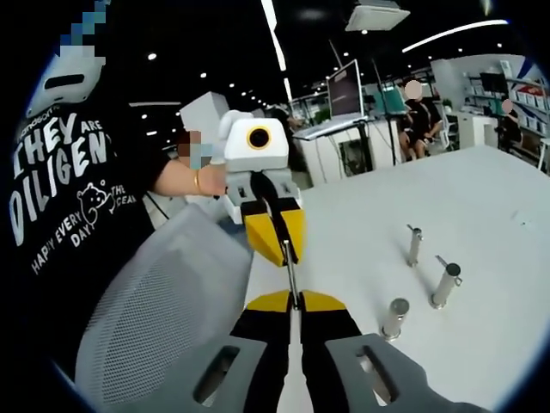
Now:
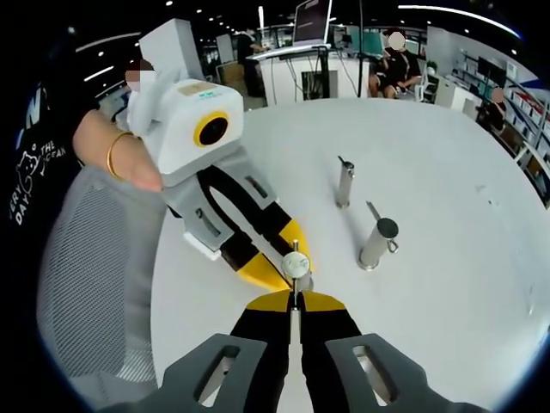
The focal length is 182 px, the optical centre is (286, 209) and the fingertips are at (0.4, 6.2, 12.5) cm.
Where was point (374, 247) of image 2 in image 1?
[443, 289]
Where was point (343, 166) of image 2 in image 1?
[413, 232]
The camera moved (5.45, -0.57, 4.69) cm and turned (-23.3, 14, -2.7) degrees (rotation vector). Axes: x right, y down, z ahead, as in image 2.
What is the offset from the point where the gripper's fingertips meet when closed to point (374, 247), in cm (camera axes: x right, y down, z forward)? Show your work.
In image 1: (443, 289)
Lens distortion: too large to triangulate
Depth by eye ≈ 14.1 cm
Right of the camera ≈ 7.5 cm
Down from the camera ≈ 3.3 cm
From the fingertips = (right, down, depth) - fingertips = (7.5, 3.3, 14.1) - (0.4, 6.2, 12.5) = (7.1, -2.9, 1.6) cm
Would closing now pinch that exact spot? no
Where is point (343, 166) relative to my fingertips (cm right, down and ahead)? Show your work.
In image 1: (413, 232)
Lens distortion: too large to triangulate
Depth by eye ≈ 17.7 cm
Right of the camera ≈ 5.8 cm
Down from the camera ≈ -4.4 cm
From the fingertips = (right, down, depth) - fingertips = (5.8, -4.4, 17.7) - (0.4, 6.2, 12.5) = (5.4, -10.6, 5.2) cm
Would closing now pinch that exact spot? no
